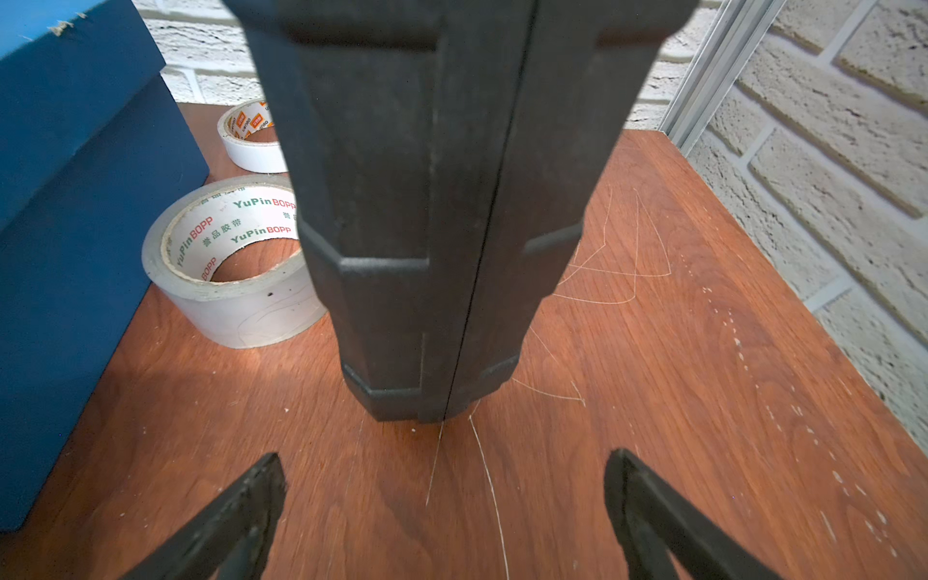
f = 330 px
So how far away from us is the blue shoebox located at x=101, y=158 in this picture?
Approximately 16.9cm.
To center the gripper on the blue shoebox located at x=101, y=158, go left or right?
Left.
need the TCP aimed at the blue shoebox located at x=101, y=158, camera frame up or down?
Up.
